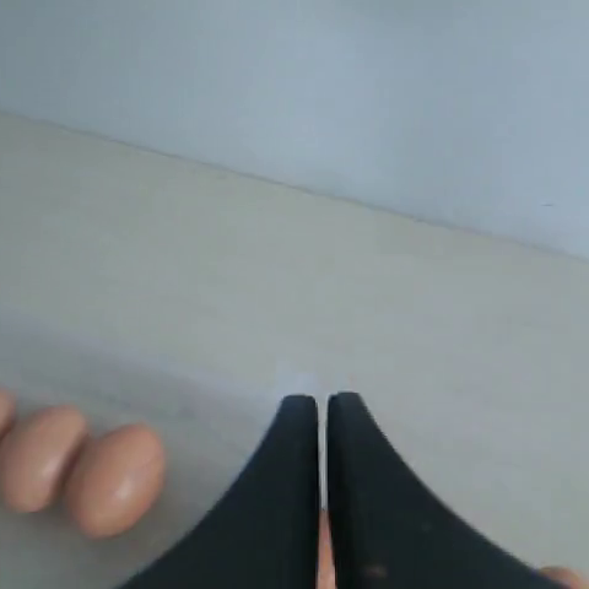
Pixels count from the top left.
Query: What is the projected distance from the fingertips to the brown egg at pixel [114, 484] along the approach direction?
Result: 13.6 centimeters
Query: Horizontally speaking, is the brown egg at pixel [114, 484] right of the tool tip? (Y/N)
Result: N
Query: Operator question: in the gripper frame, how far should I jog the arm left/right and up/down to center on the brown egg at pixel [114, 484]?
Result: 9.4 centimeters left / 12.2 centimeters down
